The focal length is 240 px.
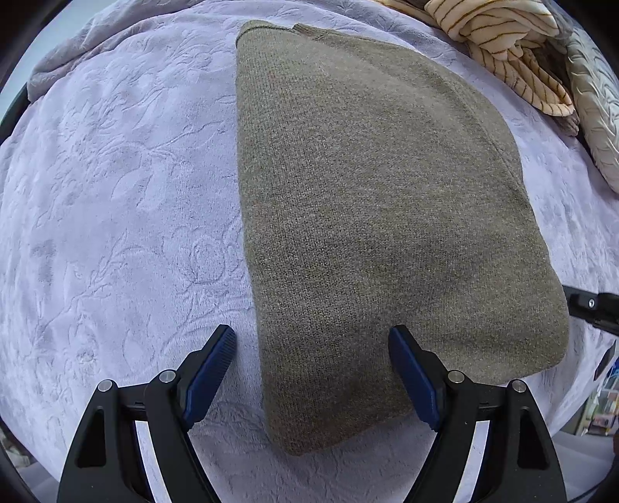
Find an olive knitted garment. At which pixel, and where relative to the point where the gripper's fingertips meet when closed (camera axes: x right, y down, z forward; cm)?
(371, 216), offset (3.1, -5.8, -1.3)

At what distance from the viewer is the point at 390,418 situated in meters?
0.11

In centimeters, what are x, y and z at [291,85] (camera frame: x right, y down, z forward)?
(-1.3, -11.4, 12.2)

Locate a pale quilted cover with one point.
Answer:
(595, 116)

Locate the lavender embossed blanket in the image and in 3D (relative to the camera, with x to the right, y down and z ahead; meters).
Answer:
(116, 193), at (-0.141, -0.050, 0.125)

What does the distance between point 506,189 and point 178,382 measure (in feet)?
0.80

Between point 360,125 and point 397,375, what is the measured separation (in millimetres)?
147

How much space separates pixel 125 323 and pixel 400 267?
0.542ft

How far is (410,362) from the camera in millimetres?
84

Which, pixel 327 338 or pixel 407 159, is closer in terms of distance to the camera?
pixel 327 338

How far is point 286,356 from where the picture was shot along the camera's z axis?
0.11 meters

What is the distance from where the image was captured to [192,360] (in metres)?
0.08

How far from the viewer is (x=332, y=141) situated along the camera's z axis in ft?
0.40

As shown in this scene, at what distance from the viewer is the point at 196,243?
4.91 inches

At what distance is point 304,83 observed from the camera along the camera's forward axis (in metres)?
0.12

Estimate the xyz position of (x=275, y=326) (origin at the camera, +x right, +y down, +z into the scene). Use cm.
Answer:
(-1.6, 2.9, 10.7)

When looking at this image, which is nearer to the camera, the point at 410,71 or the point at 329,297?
the point at 329,297

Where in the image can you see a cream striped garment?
(503, 50)

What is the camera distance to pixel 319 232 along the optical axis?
11.2cm

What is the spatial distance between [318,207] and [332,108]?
71 millimetres

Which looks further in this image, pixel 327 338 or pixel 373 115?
pixel 373 115
